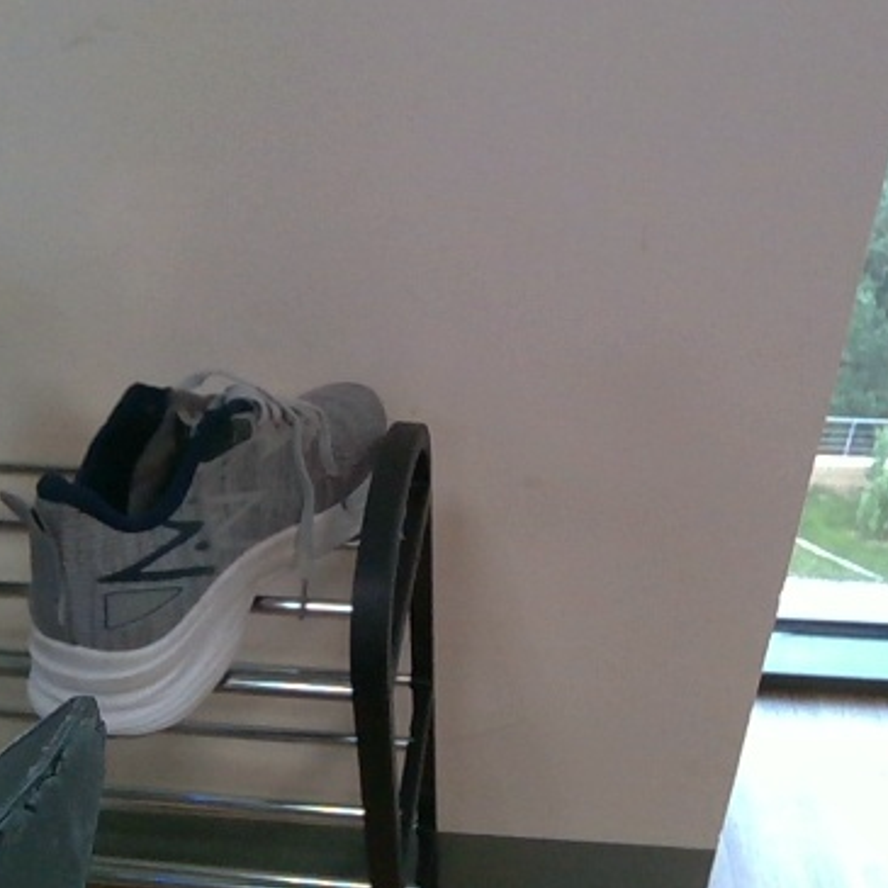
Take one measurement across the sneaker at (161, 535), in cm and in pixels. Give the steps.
Real size ≈ 17.1 cm
Edge pixels: (29, 682), (286, 399)
Apparent size = √((286 − 29)² + (682 − 399)²) = 382 px
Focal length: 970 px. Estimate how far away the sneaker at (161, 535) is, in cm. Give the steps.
Depth = focal length × real size / apparent size = 970 × 17.1 / 382 = 43.4 cm
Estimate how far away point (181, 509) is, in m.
0.400
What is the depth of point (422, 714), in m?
0.639
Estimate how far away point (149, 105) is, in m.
0.512
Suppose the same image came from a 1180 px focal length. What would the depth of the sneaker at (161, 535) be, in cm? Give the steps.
Depth = focal length × real size / apparent size = 1180 × 17.1 / 382 = 52.8 cm
